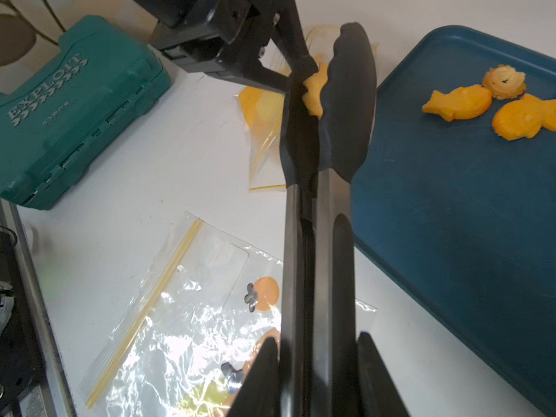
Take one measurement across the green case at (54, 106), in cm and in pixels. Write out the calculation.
Actual size ≈ 15.1 cm
Edge pixels: (28, 79), (100, 152)
Size in pixels = √((100 − 28)² + (152 − 79)²) = 103 px
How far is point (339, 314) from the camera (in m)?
0.086
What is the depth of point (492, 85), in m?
0.285
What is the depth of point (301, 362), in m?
0.085
